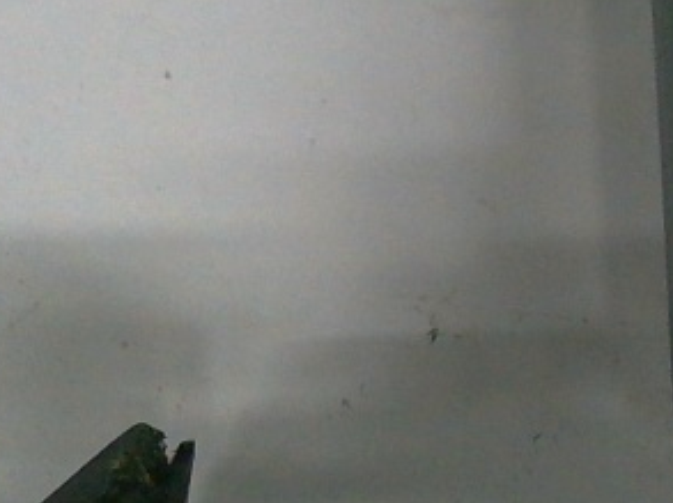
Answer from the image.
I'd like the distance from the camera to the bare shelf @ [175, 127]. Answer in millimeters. About 122 millimetres.
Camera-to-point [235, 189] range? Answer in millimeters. About 120 millimetres.
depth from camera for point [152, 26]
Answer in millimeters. About 125 millimetres.
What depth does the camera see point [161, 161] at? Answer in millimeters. About 122 millimetres.
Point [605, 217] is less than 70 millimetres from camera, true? No.
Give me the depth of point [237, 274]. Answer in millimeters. About 118 millimetres.
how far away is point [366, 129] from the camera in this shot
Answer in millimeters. About 121 millimetres.
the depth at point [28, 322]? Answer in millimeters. About 119 millimetres.
